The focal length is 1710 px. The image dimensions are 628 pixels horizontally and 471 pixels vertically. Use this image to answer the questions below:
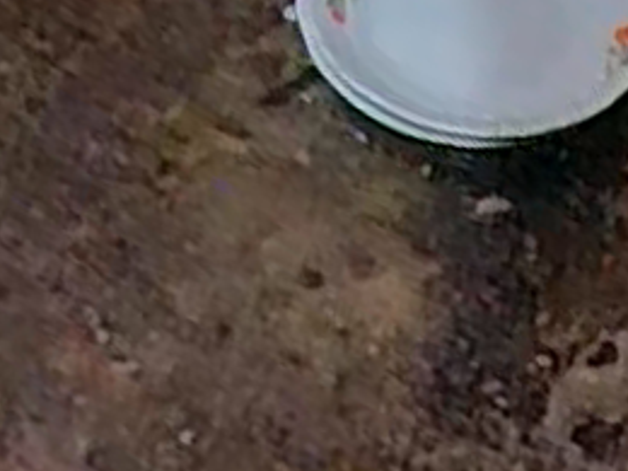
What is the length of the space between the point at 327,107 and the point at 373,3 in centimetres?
7.3

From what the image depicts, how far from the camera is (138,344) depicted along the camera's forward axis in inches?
35.49

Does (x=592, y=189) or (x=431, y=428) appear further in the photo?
(x=592, y=189)

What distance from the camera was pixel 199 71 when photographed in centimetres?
103.1

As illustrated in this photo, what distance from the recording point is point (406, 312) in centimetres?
92.5

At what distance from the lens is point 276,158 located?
3.222 feet

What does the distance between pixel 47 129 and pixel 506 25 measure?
11.01 inches

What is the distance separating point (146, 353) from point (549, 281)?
0.738ft

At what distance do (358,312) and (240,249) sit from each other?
74mm

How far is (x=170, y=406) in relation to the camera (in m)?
0.876

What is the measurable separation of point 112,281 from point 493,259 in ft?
0.689

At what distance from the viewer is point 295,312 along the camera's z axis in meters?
0.914

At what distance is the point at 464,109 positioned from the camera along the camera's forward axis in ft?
3.264

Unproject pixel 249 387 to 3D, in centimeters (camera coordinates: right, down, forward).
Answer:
(-3.3, 7.8, 88.7)

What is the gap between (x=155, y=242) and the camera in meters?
0.951

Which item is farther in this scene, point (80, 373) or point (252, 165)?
point (252, 165)

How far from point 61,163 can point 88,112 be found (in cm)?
3.8

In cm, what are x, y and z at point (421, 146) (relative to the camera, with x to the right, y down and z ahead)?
(6.2, -5.2, 98.7)

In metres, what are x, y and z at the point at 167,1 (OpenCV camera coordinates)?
(-0.089, -0.144, 1.047)

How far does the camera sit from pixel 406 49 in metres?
1.014

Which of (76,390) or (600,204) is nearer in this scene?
(76,390)
